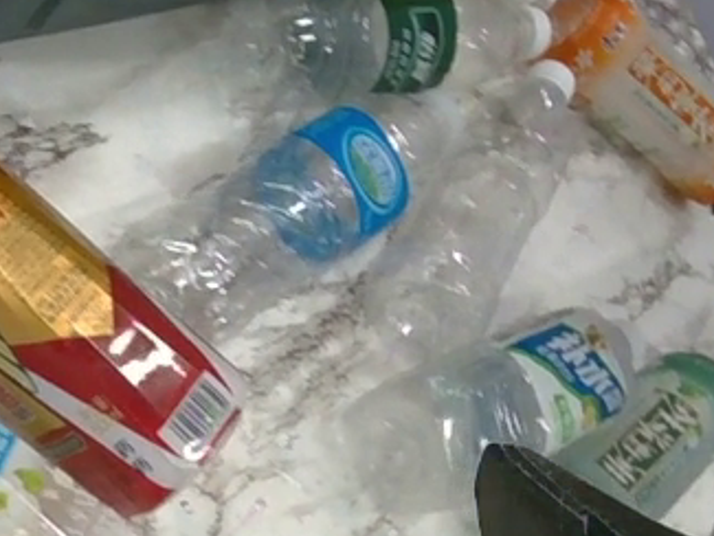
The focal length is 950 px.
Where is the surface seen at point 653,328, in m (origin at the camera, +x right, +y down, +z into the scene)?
(0.191, 0.041, 0.644)

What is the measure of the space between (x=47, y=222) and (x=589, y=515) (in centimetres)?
27.0

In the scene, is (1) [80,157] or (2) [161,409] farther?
(1) [80,157]

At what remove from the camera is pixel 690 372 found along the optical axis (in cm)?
55.1

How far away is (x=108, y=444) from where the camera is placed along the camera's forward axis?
32.3 centimetres

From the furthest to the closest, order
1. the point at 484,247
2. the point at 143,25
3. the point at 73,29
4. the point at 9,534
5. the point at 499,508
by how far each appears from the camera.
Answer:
the point at 484,247
the point at 143,25
the point at 73,29
the point at 9,534
the point at 499,508

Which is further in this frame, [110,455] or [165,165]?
[165,165]

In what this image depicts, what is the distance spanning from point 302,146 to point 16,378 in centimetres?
17.8

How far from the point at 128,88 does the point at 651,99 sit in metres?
0.35

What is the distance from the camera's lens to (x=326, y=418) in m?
0.46

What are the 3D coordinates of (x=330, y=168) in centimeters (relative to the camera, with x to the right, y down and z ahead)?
(-1.3, -4.4, 43.5)

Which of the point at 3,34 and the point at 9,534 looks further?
the point at 3,34

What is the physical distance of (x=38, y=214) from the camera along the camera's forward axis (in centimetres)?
33.7

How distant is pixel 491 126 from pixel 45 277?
1.129 ft

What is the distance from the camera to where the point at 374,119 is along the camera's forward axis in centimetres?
46.5

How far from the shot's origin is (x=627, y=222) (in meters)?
0.67

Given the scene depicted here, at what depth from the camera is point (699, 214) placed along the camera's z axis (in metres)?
0.72

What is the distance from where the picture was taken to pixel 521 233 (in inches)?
20.96

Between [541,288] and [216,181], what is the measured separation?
0.22 metres

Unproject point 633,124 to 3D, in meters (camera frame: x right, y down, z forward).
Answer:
(0.180, -0.093, 0.662)

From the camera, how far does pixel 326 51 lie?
1.537 ft

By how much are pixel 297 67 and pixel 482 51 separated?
18.1cm

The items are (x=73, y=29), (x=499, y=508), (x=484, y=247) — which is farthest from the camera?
(x=484, y=247)
